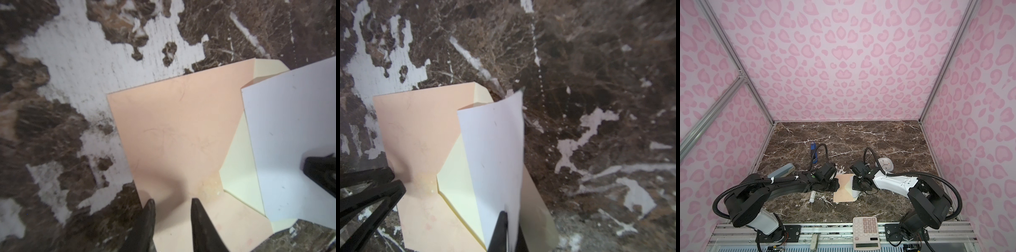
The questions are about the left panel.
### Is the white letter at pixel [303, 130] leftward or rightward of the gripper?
The answer is right.

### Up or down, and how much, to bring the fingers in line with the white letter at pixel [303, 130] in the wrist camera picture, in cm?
Approximately 3.5 centimetres up.

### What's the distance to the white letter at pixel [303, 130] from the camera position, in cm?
About 11.0 centimetres from the camera.

